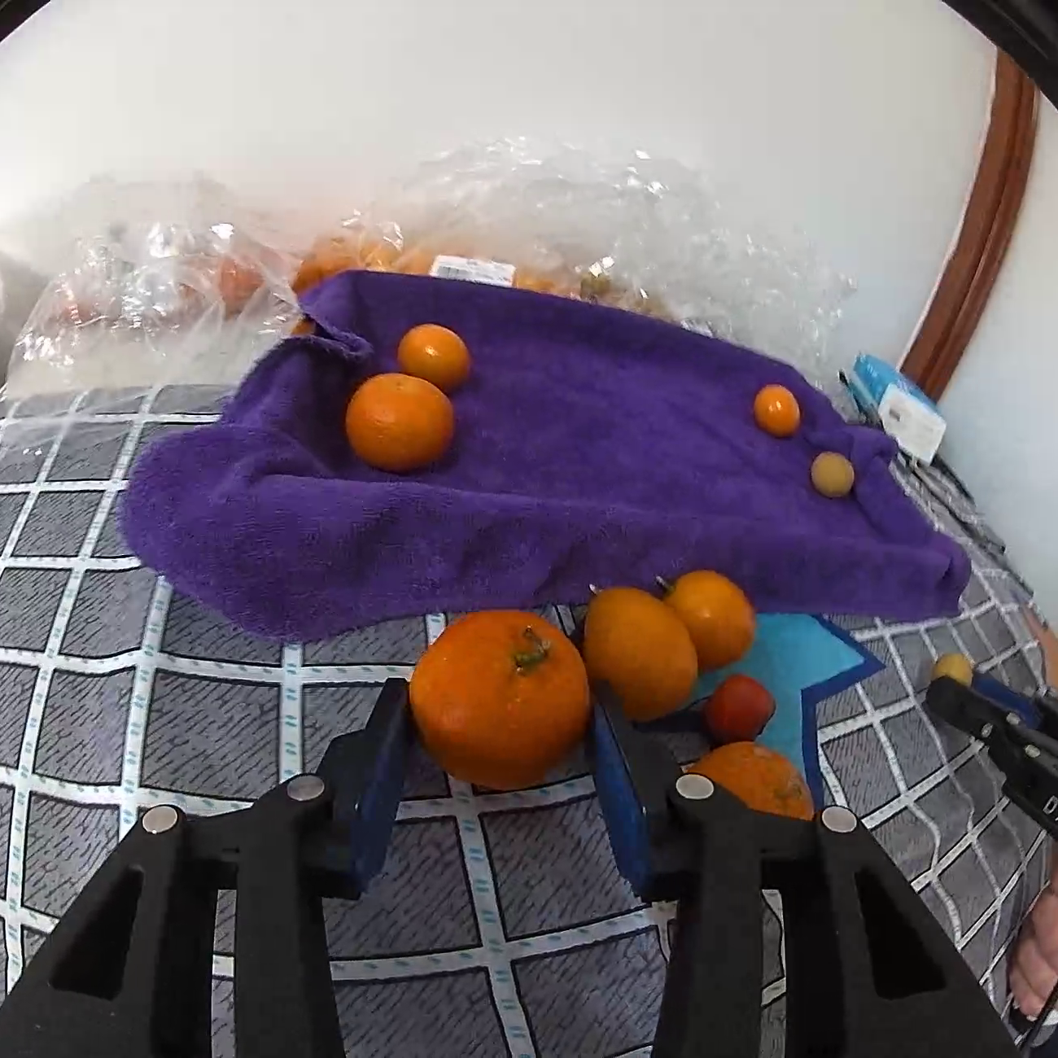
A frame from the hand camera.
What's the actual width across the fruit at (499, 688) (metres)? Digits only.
0.040
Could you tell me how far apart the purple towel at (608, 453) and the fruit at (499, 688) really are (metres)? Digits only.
0.148
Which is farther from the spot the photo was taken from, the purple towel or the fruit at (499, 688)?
purple towel
